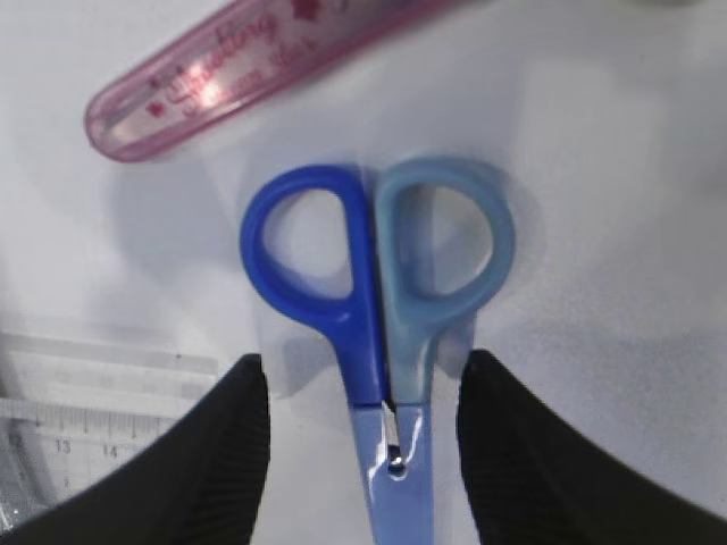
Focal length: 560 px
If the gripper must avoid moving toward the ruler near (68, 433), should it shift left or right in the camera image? right
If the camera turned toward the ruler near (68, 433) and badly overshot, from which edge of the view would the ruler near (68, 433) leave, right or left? right
